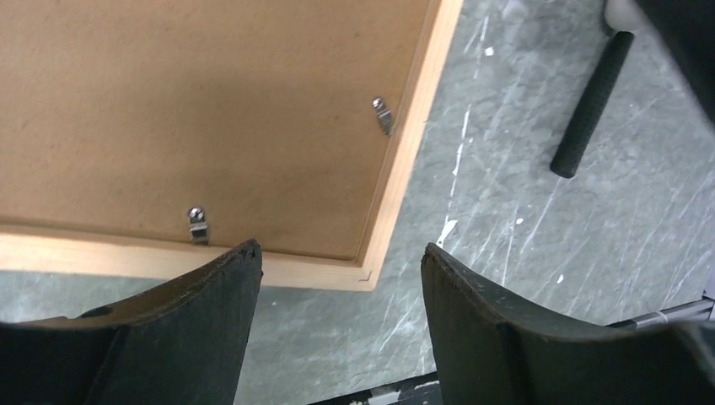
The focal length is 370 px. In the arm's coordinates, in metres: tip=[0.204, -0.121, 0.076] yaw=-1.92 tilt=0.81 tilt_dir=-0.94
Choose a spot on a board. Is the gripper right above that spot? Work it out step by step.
Board: pixel (185, 105)
Going straight down, the gripper lands at: (291, 214)
Offset right in the picture ≈ -0.048 m
Offset up in the picture ≈ 0.057 m
Picture right, in the arm's axes = (cos(yaw), sin(yaw)) = (cos(-1.92), sin(-1.92)) = (-0.342, -0.940)
Picture up, in the arm's axes = (-sin(yaw), cos(yaw)) = (0.940, -0.342)
Move = offset right · picture right + offset up · picture up = -0.048 · (-0.342, -0.940) + 0.057 · (0.940, -0.342) = (0.070, 0.026) m
Goal = tip + move = (0.204, -0.121) + (0.070, 0.026) = (0.274, -0.095) m
Distance to move = √(0.070² + 0.026²) = 0.075 m
Lined up (within 0.02 m)? 0.075 ≥ 0.02, so no
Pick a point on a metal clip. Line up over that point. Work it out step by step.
Metal clip: pixel (383, 113)
Going straight down, the gripper lands at: (291, 214)
Offset right in the picture ≈ 0.055 m
Offset up in the picture ≈ 0.054 m
Picture right, in the arm's axes = (cos(yaw), sin(yaw)) = (cos(-1.92), sin(-1.92)) = (-0.342, -0.940)
Picture up, in the arm's axes = (-sin(yaw), cos(yaw)) = (0.940, -0.342)
Move = offset right · picture right + offset up · picture up = 0.055 · (-0.342, -0.940) + 0.054 · (0.940, -0.342) = (0.032, -0.070) m
Goal = tip + move = (0.204, -0.121) + (0.032, -0.070) = (0.236, -0.191) m
Distance to move = √(0.032² + (-0.070)²) = 0.077 m
Lined up already (within 0.02 m)? 0.077 ≥ 0.02, so no
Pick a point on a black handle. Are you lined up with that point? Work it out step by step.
Black handle: pixel (599, 88)
Going straight down, the gripper lands at: (291, 214)
Offset right in the picture ≈ 0.266 m
Offset up in the picture ≈ 0.078 m
Picture right, in the arm's axes = (cos(yaw), sin(yaw)) = (cos(-1.92), sin(-1.92)) = (-0.342, -0.940)
Picture up, in the arm's axes = (-sin(yaw), cos(yaw)) = (0.940, -0.342)
Move = offset right · picture right + offset up · picture up = 0.266 · (-0.342, -0.940) + 0.078 · (0.940, -0.342) = (-0.018, -0.277) m
Goal = tip + move = (0.204, -0.121) + (-0.018, -0.277) = (0.186, -0.398) m
Distance to move = √((-0.018)² + (-0.277)²) = 0.278 m
Lined up (within 0.02 m)? 0.278 ≥ 0.02, so no
